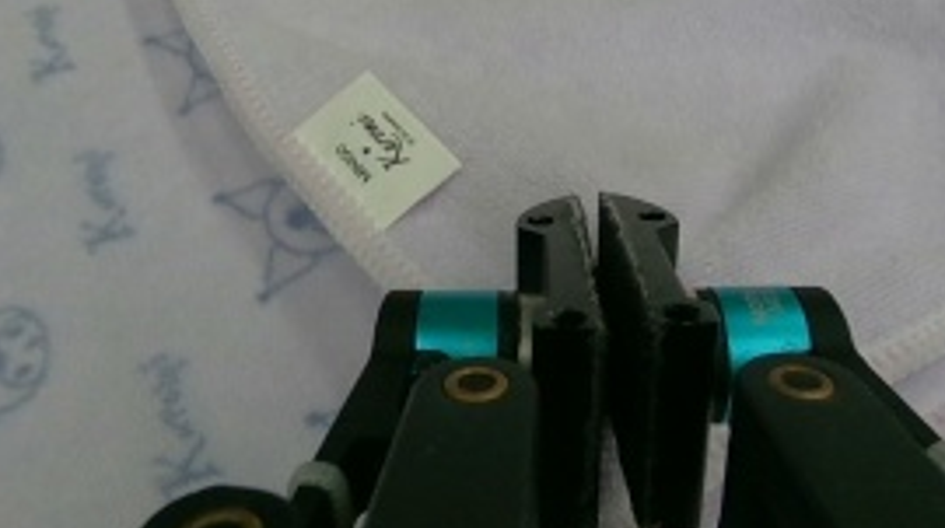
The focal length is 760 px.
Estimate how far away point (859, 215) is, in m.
0.147
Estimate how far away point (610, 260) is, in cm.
10.4
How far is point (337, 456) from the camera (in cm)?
7.2
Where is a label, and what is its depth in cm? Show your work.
Location: (372, 148)
Endpoints: (339, 184), (414, 115)
Span in the image = √((414 − 339)² + (184 − 115)²) = 102 px
Actual span ≈ 2.2 cm
Distance = focal length × actual span / span in the image = 760 × 2.2 / 102 = 16.4 cm
